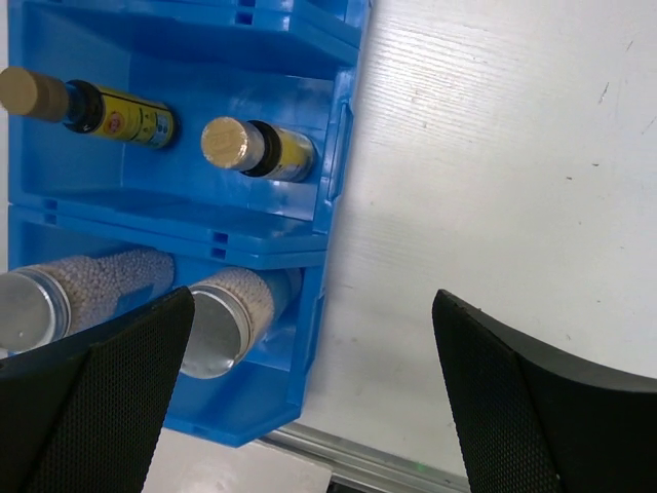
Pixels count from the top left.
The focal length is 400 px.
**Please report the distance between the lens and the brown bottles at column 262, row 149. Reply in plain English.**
The distance from the camera to the brown bottles at column 262, row 149 is 24.1 centimeters.

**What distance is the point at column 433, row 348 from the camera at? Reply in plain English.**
The point at column 433, row 348 appears at a camera distance of 37.6 centimeters.

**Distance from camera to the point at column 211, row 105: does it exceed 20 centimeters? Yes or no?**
Yes

